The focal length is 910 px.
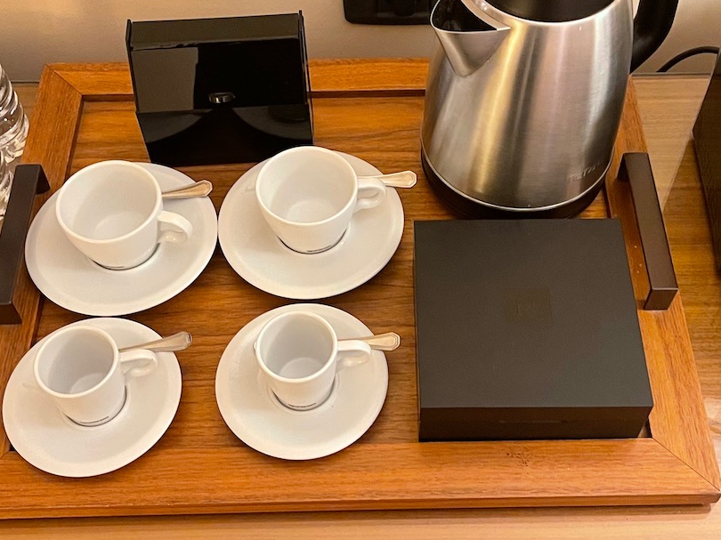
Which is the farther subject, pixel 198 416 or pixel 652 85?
pixel 652 85

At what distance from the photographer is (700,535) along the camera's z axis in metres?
0.67

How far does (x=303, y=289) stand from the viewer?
0.75 meters

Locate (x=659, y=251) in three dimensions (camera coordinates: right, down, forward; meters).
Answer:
(0.24, -0.02, 0.72)

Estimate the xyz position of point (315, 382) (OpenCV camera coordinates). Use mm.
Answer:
(-32, 81, 659)

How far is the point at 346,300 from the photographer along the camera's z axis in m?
0.76

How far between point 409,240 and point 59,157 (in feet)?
1.12

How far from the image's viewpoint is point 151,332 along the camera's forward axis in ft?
2.43

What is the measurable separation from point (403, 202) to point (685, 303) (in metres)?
0.26

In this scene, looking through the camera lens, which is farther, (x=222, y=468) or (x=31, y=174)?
(x=31, y=174)

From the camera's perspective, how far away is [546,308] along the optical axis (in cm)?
68

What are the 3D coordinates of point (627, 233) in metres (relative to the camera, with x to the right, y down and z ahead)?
(0.23, -0.03, 0.78)

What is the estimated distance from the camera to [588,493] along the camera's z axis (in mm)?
664

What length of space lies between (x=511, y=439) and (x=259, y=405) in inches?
7.6

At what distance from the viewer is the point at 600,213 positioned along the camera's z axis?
81cm

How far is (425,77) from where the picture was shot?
898 millimetres

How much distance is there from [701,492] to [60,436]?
1.57ft

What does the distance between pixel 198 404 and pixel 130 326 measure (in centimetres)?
9

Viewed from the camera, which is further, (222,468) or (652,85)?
(652,85)

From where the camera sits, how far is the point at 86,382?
0.73 meters

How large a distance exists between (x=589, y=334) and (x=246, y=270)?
29 centimetres
